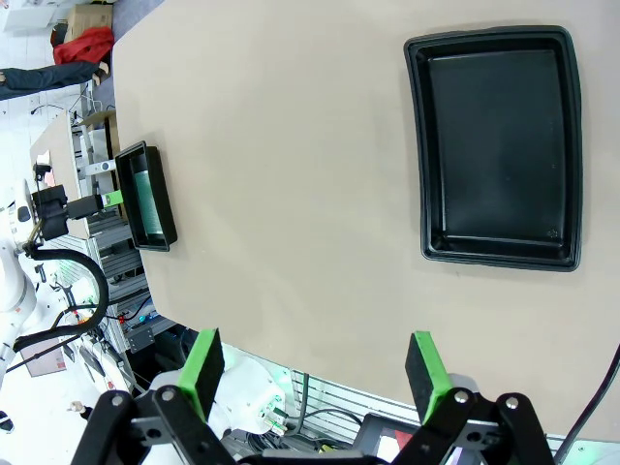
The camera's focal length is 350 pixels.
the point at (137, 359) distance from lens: 219.1 cm
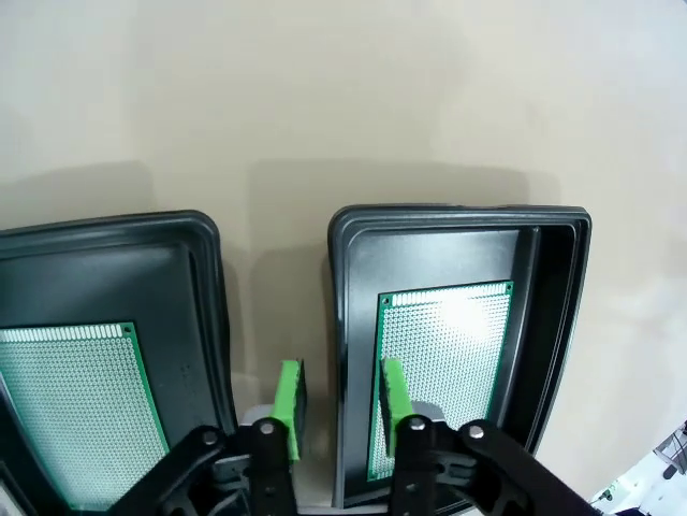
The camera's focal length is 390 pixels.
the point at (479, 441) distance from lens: 9.6 cm
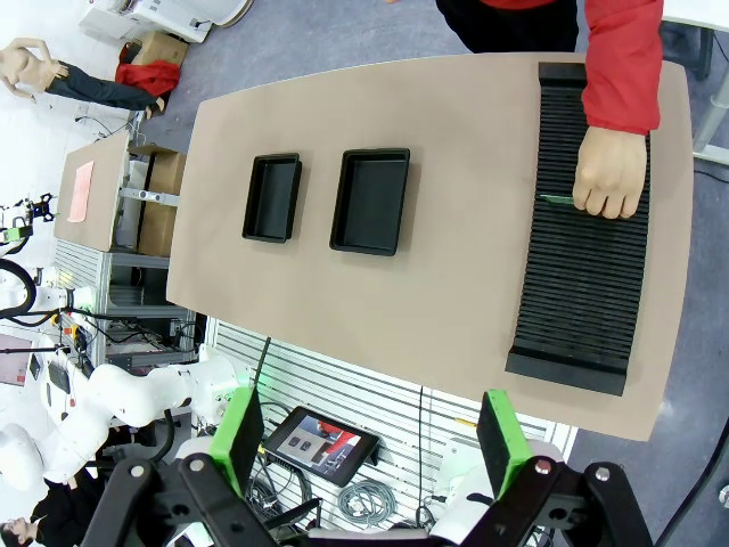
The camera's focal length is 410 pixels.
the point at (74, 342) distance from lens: 178.5 cm
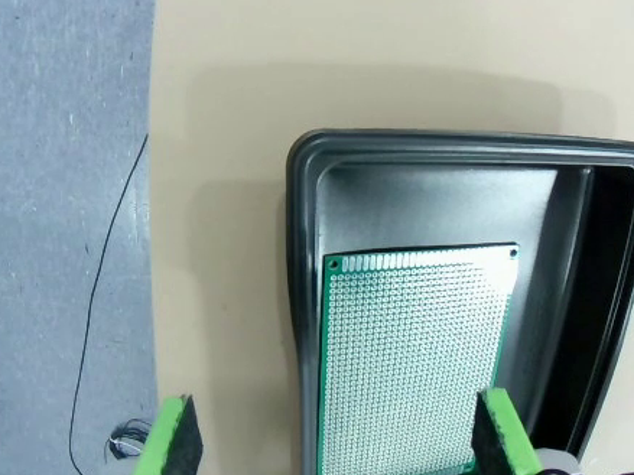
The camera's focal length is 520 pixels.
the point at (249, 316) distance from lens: 17.8 cm
